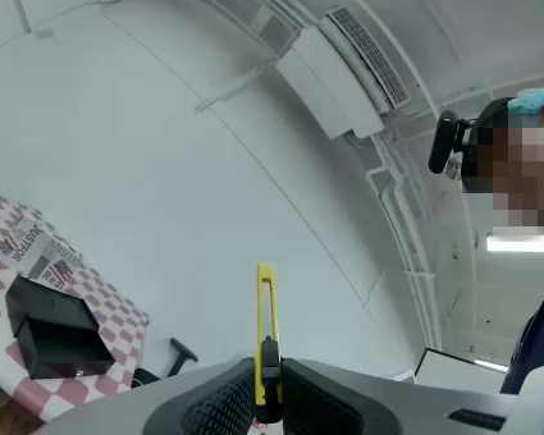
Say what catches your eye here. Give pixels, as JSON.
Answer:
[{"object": "box", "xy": [56, 323]}]

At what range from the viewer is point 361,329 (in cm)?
192.4

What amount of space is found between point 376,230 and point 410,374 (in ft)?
7.905

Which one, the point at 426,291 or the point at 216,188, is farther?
the point at 426,291

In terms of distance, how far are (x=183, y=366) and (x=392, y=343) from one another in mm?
2908

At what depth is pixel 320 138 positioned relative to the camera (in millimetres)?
2039

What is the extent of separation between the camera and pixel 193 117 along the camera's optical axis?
141.4 centimetres

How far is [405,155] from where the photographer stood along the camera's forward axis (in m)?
1.789

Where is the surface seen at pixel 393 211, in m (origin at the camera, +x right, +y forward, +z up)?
(1.198, 1.771, 0.098)

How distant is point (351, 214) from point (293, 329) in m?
1.358

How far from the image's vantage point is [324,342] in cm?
162.1

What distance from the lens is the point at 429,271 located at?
71.81 inches

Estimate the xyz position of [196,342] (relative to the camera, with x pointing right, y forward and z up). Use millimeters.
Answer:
(-529, 1089, -841)

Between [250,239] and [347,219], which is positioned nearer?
[250,239]

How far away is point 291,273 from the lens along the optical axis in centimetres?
157.6

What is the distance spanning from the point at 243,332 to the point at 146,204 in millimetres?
1146

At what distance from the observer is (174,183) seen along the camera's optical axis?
4.133 ft

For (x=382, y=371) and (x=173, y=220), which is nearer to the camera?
(x=173, y=220)
